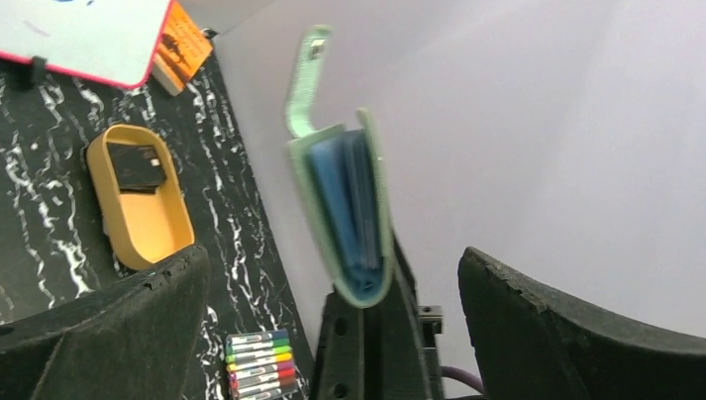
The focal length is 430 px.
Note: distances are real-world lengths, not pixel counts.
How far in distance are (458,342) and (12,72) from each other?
0.742 metres

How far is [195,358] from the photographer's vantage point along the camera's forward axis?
56.9cm

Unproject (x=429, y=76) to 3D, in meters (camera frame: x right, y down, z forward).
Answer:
(0.131, -0.213, 0.745)

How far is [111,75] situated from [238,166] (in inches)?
11.38

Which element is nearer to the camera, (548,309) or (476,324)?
(548,309)

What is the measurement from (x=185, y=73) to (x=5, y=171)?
36.7 cm

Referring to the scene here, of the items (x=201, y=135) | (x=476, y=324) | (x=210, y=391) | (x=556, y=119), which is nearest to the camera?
(x=476, y=324)

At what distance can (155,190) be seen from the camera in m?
0.602

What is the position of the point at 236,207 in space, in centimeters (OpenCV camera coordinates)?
(-21.1, 1.4, 76.5)

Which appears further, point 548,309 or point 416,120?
point 416,120

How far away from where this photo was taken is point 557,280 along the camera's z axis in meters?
0.668

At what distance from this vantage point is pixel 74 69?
52.4 centimetres

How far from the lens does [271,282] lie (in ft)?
2.553

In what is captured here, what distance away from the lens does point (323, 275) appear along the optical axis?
82.7 cm

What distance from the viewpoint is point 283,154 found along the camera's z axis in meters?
0.860

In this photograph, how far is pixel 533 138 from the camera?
2.229 ft

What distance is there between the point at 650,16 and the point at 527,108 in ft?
0.641

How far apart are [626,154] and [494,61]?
24.1 cm

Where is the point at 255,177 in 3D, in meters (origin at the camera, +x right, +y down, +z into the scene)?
(-0.202, -0.046, 0.883)

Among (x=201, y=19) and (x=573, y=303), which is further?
(x=201, y=19)

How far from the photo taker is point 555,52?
0.663 m

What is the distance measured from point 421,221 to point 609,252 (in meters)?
0.286

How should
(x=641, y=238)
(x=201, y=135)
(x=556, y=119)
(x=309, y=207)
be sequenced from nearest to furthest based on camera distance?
(x=309, y=207), (x=641, y=238), (x=556, y=119), (x=201, y=135)
